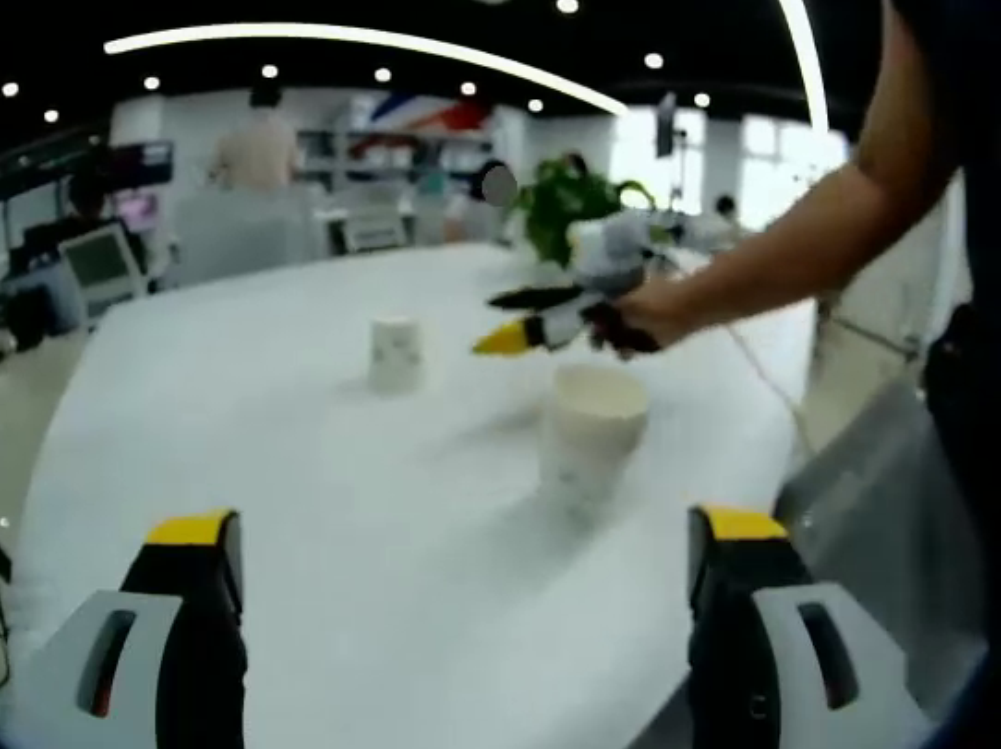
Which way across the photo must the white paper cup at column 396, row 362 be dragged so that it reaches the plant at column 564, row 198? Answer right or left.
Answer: Right
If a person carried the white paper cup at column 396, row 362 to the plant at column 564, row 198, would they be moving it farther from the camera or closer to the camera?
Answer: Farther
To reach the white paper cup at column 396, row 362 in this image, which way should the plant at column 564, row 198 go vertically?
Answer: Down
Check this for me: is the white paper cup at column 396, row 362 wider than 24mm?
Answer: Yes
